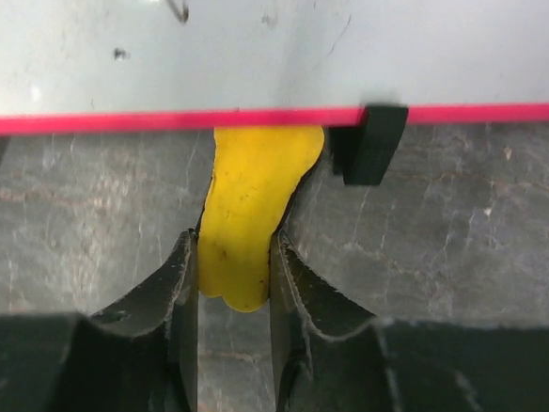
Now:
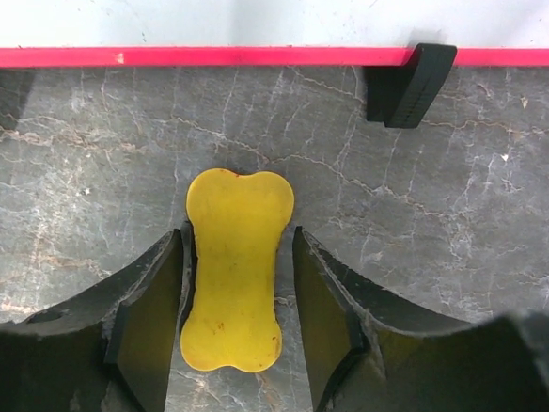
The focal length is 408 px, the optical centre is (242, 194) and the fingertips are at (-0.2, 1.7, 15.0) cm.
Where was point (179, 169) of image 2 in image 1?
[143, 224]
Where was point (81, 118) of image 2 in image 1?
[51, 176]
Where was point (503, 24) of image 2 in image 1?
[461, 81]
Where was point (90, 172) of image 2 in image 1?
[59, 227]
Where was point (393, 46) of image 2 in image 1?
[343, 106]
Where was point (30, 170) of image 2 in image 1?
[4, 225]
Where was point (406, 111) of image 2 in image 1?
[366, 166]
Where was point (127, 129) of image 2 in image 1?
[94, 185]
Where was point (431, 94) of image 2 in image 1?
[389, 150]
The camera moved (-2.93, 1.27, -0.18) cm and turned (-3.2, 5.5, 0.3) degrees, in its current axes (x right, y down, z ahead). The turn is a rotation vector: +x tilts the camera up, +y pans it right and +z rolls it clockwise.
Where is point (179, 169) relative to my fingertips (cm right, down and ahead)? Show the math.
Match in image 1: (143, 224)
Lens distortion: small
With the camera's turn undone = (143, 224) rotated by (3.2, -5.5, -0.3) degrees = (101, 202)
Disparity in x = 101 − 179 = -78 px
Pixels from centre = 101 − 242 = -141 px
Depth = (focal length × move right − pixels from centre × move ahead) / disparity = (408 × (-2.93) − (-141) × (-0.18)) / (-78) = (-1195.44 − 25.38) / (-78) = -1220.82 / (-78) = 15.7 cm
Right of the camera = (x − centre x) × depth / focal length = (179 − 242) × 15.7 / 408 = -2.4 cm
Down from the camera = (y − centre y) × depth / focal length = (169 − 194) × 15.7 / 408 = -1.0 cm
Offset = (right, down, depth) − fingertips = (-2.4, -1.0, 15.7) − (-0.2, 1.7, 15.0) = (-2.2, -2.7, 0.7) cm
Would closing now pinch that exact spot? no
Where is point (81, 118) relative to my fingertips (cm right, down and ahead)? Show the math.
Match in image 1: (51, 176)
Lens distortion: small
With the camera's turn undone = (51, 176) rotated by (3.2, -5.5, -0.3) degrees = (0, 153)
Disparity in x = 0 − 81 = -81 px
Pixels from centre = 0 − 242 = -242 px
Depth = (focal length × move right − pixels from centre × move ahead) / disparity = (408 × (-2.93) − (-242) × (-0.18)) / (-81) = (-1195.44 − 43.56) / (-81) = -1239 / (-81) = 15.3 cm
Right of the camera = (x − centre x) × depth / focal length = (81 − 242) × 15.3 / 408 = -6.0 cm
Down from the camera = (y − centre y) × depth / focal length = (118 − 194) × 15.3 / 408 = -2.9 cm
Offset = (right, down, depth) − fingertips = (-6.0, -2.9, 15.3) − (-0.2, 1.7, 15.0) = (-5.8, -4.6, 0.3) cm
Would closing now pinch that exact spot? no
